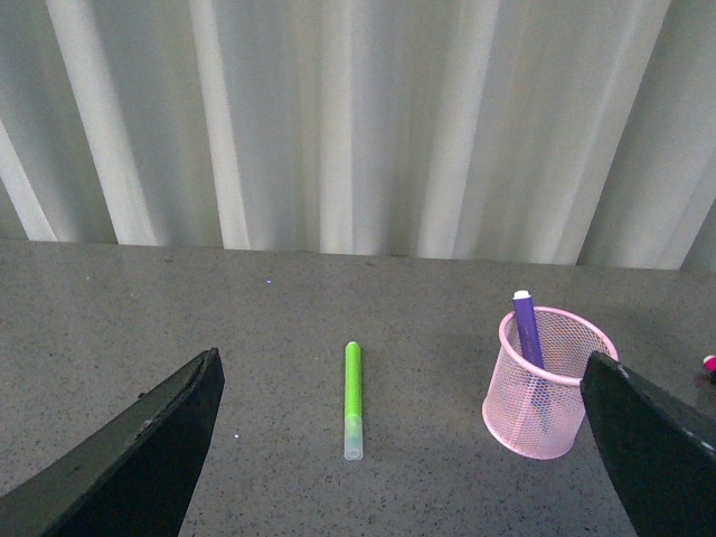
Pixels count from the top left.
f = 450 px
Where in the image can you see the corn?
no corn in view
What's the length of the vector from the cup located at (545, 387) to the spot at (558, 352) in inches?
~3.3 inches
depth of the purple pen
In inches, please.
~14.6 inches
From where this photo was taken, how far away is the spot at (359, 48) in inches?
~19.7 inches
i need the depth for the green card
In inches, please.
green card not visible
